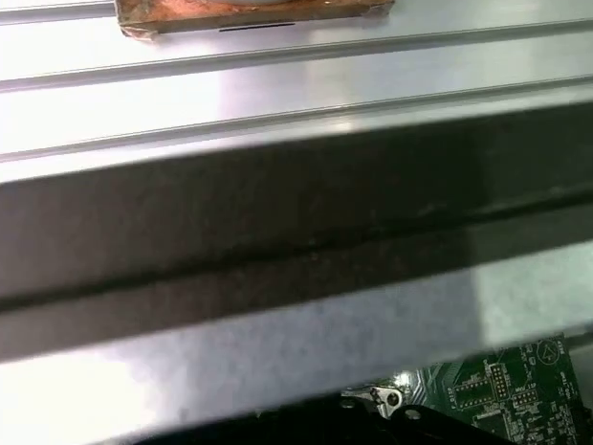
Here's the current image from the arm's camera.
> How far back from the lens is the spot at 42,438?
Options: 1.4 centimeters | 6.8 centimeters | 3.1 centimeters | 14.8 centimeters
6.8 centimeters
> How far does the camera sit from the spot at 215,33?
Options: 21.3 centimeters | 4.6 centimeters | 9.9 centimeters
21.3 centimeters
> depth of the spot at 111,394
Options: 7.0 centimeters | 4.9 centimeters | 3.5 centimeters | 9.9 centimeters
7.0 centimeters
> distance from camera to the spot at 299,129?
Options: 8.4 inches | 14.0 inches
8.4 inches
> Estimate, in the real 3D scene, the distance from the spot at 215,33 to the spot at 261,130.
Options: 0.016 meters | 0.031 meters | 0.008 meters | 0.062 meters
0.062 meters
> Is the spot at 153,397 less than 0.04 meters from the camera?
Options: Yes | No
No
